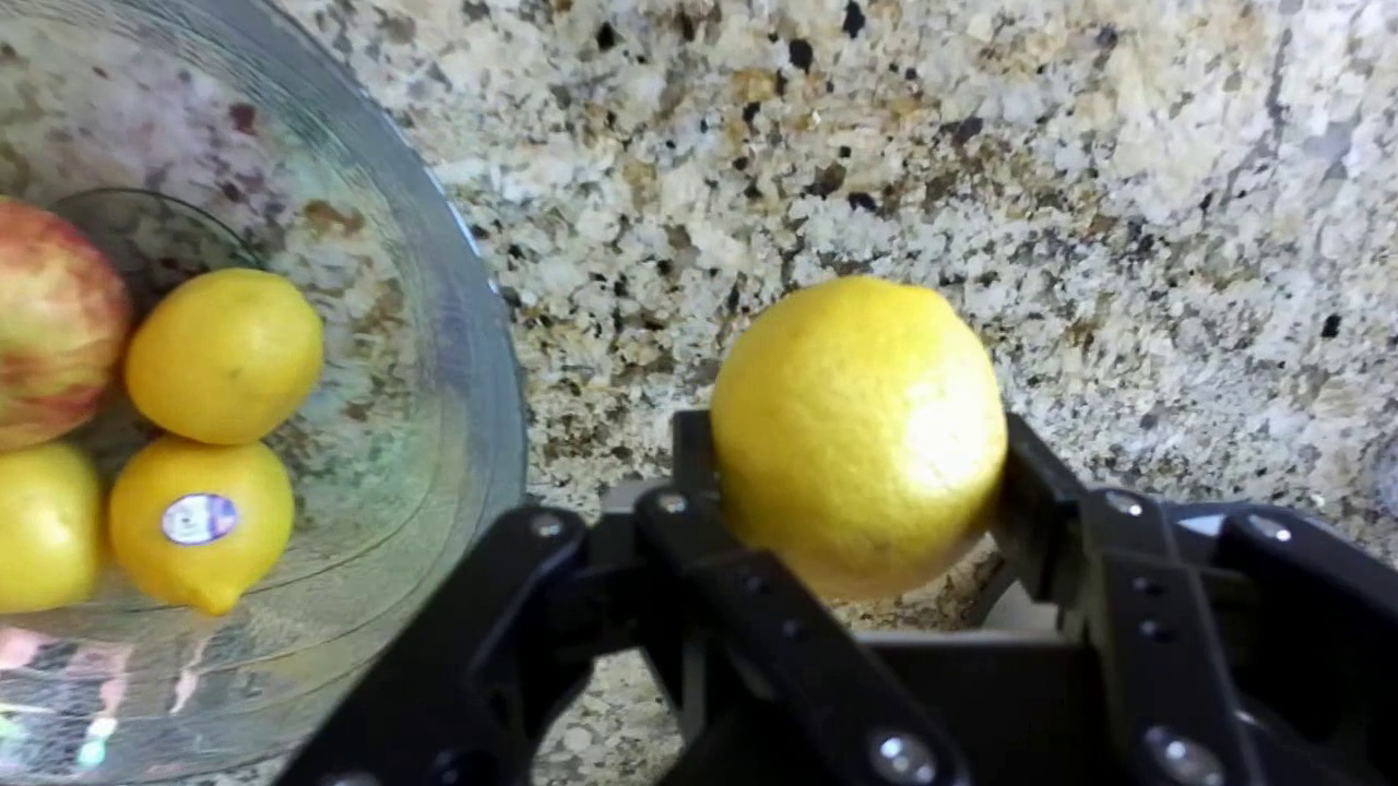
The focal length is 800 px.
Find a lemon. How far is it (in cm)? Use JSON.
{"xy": [856, 413], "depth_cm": 13.7}
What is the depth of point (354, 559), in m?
0.35
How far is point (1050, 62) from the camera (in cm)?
30.4
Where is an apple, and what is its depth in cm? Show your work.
Location: (66, 298)
Endpoints: (66, 222), (66, 432)
Apparent size = 432 - 222 = 210 px
True size: about 6.8 cm
Depth = focal length * true size / apparent size = 800 * 6.8 / 210 = 25.9 cm
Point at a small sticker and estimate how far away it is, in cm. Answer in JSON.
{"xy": [201, 516], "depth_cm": 27.4}
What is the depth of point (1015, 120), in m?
0.31
